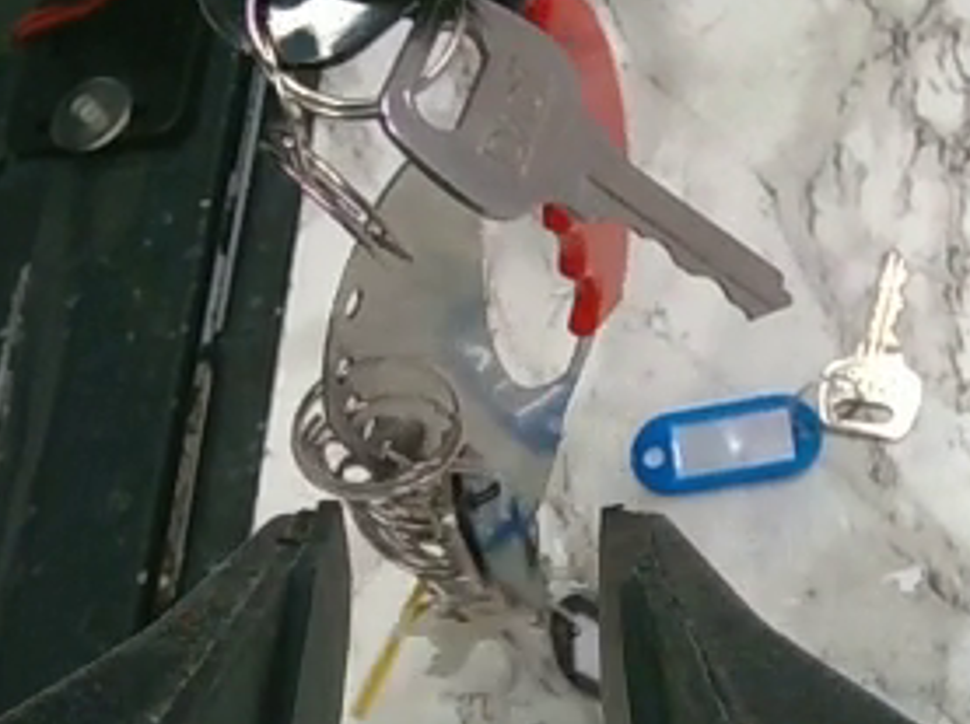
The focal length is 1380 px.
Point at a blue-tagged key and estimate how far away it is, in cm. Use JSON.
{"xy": [747, 442], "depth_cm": 34.8}
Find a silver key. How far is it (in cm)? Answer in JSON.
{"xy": [523, 148], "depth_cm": 14.4}
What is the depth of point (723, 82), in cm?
40.2
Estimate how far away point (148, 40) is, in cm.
47.0
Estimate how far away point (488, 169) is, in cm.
14.2
